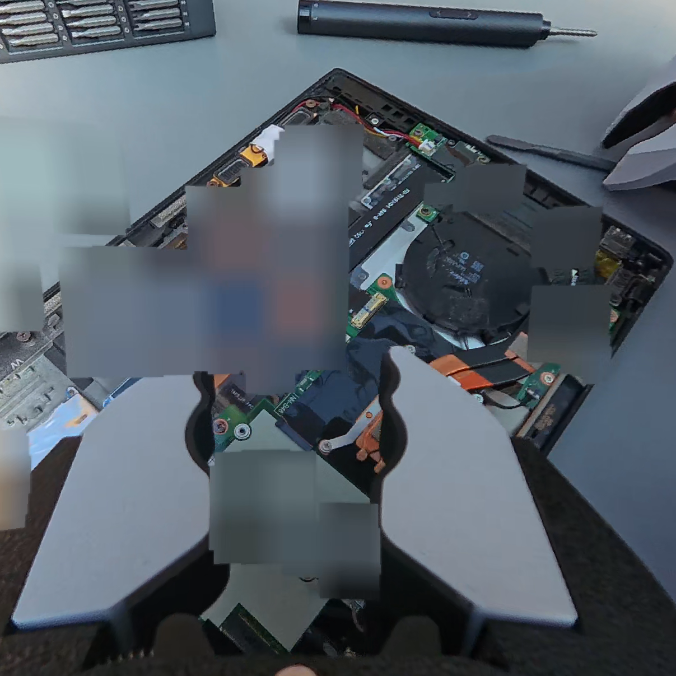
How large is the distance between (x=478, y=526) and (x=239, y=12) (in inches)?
14.15

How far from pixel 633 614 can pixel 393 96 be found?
28.1 centimetres

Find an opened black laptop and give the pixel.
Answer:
[537,191]

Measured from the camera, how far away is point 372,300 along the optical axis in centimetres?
21.2

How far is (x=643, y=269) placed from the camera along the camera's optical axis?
0.783ft

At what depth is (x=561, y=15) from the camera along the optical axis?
34.9 centimetres

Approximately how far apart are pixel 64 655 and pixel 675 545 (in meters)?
0.223

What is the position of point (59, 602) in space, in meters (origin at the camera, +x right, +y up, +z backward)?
(-0.038, -0.036, -0.055)

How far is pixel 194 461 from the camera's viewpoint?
8.1 cm

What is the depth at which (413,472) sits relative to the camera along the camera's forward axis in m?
0.082

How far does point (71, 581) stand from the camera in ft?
0.189

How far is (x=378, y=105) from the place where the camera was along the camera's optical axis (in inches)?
11.00

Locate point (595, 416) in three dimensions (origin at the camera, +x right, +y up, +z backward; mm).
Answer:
(113, -37, -210)

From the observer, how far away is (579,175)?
280mm

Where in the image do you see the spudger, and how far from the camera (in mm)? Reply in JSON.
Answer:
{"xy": [549, 150], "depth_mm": 282}

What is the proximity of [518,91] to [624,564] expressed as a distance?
0.310m
